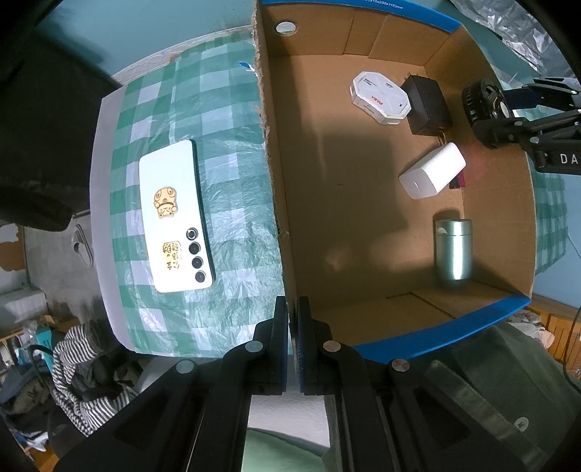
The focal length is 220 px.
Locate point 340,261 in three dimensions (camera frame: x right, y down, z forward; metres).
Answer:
(0.050, 0.017, 0.215)

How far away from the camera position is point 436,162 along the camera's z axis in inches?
6.21

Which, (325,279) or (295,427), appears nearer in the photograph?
(325,279)

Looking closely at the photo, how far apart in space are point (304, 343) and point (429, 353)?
91 millimetres

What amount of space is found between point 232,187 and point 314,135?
9.8 centimetres

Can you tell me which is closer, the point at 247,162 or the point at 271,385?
the point at 271,385

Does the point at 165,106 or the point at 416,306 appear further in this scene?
the point at 165,106

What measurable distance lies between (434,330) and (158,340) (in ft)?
0.951

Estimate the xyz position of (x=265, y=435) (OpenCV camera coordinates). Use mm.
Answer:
(-71, 578, 485)

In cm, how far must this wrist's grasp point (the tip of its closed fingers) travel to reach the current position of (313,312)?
8.5

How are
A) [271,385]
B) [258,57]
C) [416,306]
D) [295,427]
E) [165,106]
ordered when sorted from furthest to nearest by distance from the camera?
[295,427] → [165,106] → [416,306] → [258,57] → [271,385]

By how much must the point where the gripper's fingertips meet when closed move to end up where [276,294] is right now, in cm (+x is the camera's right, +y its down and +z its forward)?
(-1.2, 1.6, 9.0)

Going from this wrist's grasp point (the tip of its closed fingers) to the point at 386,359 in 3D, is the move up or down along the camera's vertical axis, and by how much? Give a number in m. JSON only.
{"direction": "down", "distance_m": 0.033}

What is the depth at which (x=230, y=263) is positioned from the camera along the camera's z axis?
218 mm

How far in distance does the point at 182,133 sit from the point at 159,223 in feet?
0.343

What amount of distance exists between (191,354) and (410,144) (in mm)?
353

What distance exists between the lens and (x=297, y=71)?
0.200 metres

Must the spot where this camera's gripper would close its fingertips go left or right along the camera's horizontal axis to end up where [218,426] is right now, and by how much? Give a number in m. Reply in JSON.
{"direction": "left", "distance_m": 0.018}

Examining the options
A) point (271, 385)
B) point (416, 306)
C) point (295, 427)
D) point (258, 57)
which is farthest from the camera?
point (295, 427)

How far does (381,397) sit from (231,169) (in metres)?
0.219

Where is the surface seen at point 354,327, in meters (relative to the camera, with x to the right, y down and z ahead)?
(0.052, 0.065, 0.161)

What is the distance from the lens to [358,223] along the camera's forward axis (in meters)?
0.213

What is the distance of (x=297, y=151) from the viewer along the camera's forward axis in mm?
207

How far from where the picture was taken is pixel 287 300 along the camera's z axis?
110mm

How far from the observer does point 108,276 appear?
0.220 m

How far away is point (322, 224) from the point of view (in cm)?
21.3

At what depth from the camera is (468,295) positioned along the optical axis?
16.4cm
